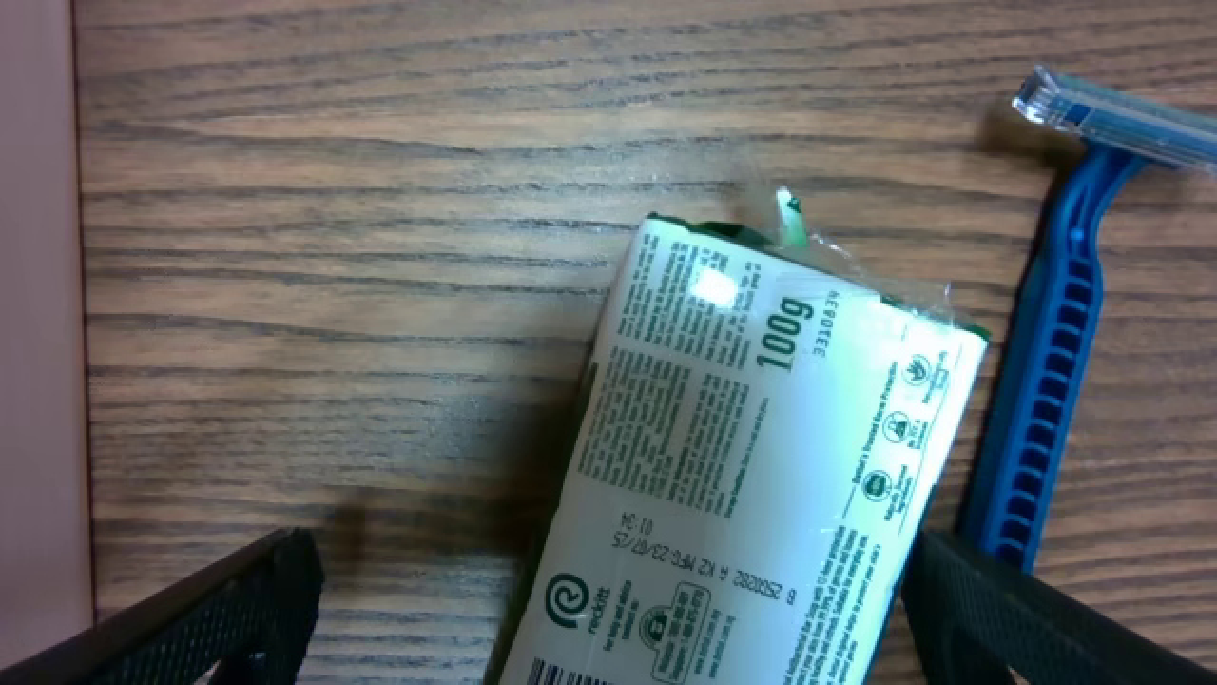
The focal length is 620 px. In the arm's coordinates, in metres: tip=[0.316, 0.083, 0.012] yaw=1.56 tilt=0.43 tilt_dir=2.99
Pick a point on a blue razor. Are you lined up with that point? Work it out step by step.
Blue razor: pixel (1134, 132)
Spot straight below the gripper: (601, 566)
Error right in the image ~ 0.090 m
Error up in the image ~ 0.070 m
Image right, in the arm's axes = (cos(yaw), sin(yaw)) = (cos(1.56), sin(1.56)) = (0.011, 1.000)
Image up, in the arm's axes = (-sin(yaw), cos(yaw)) = (-1.000, 0.011)
Move = error right * image right + error up * image up = 0.090 * (0.011, 1.000) + 0.070 * (-1.000, 0.011) = (-0.069, 0.091) m
Goal = tip + move = (0.316, 0.083) + (-0.069, 0.091) = (0.247, 0.174) m
Length of the move = sqrt((-0.069)**2 + 0.091**2) = 0.114 m
Lined up (within 0.02 m)? 0.114 >= 0.02, so no
